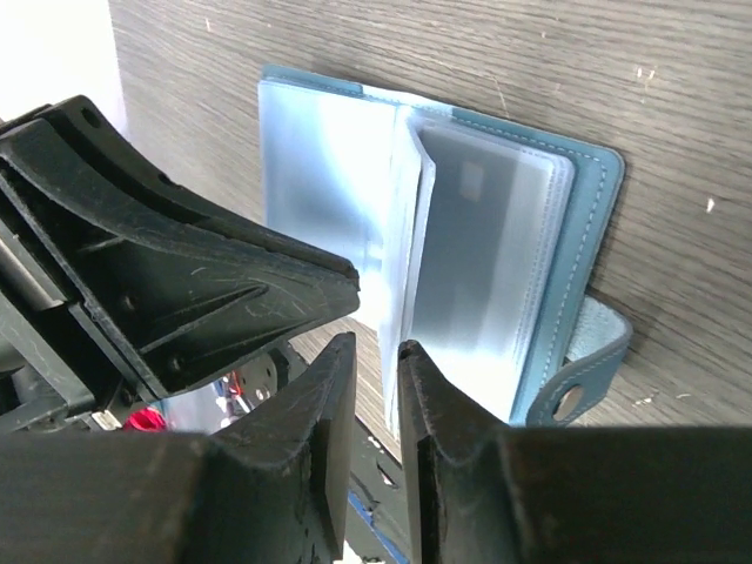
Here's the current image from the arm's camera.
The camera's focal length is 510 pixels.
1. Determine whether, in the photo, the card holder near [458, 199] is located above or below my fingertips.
above
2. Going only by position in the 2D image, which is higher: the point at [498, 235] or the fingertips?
the point at [498, 235]
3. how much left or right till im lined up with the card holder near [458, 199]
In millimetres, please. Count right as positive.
+27
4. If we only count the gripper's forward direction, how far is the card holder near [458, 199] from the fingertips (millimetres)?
47
